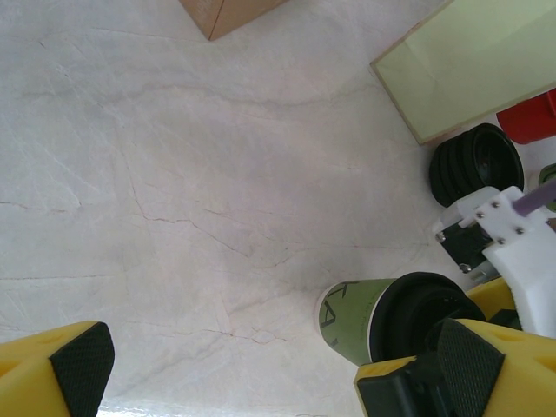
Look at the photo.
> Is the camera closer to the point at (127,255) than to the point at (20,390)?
no
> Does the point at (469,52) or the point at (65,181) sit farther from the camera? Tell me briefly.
the point at (469,52)
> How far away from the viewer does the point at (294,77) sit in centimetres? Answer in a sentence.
I'd say 34.1 cm.
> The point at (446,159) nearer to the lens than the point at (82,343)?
no
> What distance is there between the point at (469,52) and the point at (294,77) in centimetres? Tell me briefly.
Somewhere around 15.8 cm.
